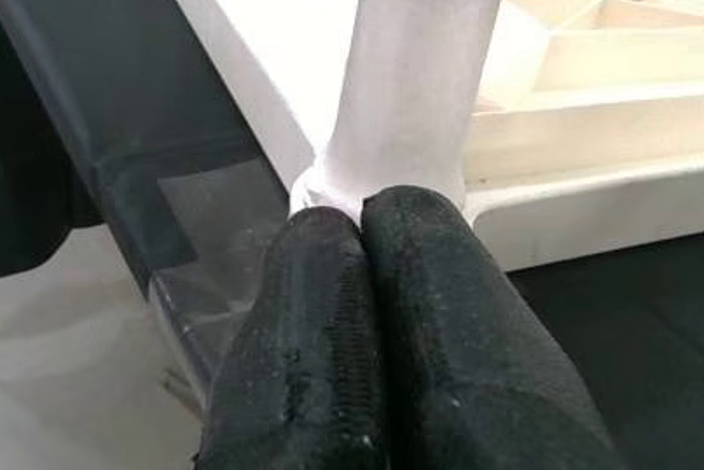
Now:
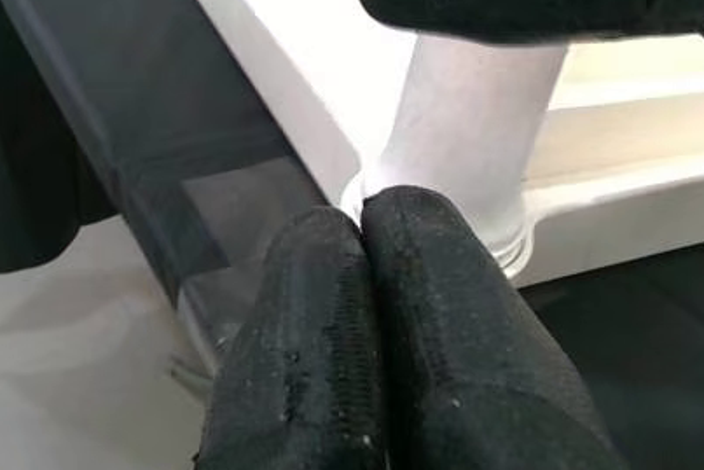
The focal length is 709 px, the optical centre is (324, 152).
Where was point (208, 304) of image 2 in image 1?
[176, 296]
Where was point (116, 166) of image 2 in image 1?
[95, 165]
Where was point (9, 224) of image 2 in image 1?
[5, 232]
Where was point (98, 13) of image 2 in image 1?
[87, 21]
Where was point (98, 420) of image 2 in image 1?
[89, 428]
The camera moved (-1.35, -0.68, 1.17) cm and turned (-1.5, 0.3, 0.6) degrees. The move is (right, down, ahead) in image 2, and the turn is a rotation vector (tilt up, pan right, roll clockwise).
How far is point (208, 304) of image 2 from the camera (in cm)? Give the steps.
In image 1: (176, 296)
Lens distortion: small
Without the rotation = (176, 296) rotated by (1.5, -0.3, -0.6) degrees = (174, 278)
Disparity in x = 174 - 208 = -34 px
Pixels from centre = 174 - 324 = -150 px
Depth = (focal length * move right - pixels from centre * move ahead) / disparity = (709 * (-1.35) - (-150) * 1.17) / (-34) = (-957.15 - (-175.5)) / (-34) = -781.65 / (-34) = 23.0 cm
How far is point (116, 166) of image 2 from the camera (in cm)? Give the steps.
In image 1: (95, 165)
Lens distortion: small
Without the rotation = (95, 165) rotated by (1.5, -0.3, -0.6) degrees = (91, 149)
Disparity in x = 91 - 116 = -25 px
Pixels from centre = 91 - 324 = -233 px
Depth = (focal length * move right - pixels from centre * move ahead) / disparity = (709 * (-1.35) - (-233) * 1.17) / (-25) = (-957.15 - (-272.61)) / (-25) = -684.54 / (-25) = 27.4 cm
